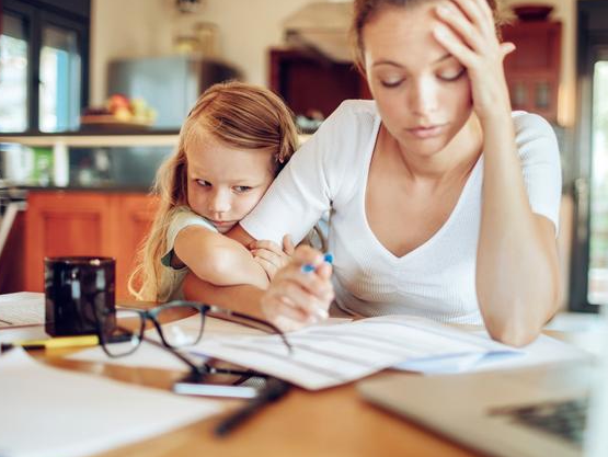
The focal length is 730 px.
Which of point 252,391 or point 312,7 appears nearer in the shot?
point 252,391

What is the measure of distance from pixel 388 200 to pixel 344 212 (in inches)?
3.2

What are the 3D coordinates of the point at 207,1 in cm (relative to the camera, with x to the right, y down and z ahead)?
(-89, -209, 673)

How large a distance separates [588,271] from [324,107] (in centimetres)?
270

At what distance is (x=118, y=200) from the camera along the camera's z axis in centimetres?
328

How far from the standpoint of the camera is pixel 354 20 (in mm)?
1118

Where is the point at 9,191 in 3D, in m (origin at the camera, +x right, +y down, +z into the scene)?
(-1.59, -0.20, 3.89)

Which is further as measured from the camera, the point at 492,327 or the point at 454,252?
the point at 454,252

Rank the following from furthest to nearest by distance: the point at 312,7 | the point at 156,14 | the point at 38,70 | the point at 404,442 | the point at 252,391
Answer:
the point at 156,14, the point at 38,70, the point at 312,7, the point at 252,391, the point at 404,442

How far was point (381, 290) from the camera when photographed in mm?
1232

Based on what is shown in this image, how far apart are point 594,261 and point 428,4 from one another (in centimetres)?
526

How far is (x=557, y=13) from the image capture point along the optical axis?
575 cm

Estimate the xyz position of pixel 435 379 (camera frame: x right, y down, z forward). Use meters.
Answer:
(0.12, 0.13, 0.64)

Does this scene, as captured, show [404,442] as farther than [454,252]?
No

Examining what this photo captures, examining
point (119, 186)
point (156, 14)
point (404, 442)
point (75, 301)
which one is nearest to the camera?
point (404, 442)

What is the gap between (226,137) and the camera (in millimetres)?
1297

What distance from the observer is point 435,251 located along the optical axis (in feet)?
3.83

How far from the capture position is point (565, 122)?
5709mm

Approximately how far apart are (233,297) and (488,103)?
0.45 m

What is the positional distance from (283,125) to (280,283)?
0.58 metres

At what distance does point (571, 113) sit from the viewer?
571cm

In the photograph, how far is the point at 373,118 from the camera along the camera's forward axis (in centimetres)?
131

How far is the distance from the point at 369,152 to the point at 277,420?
2.53 ft
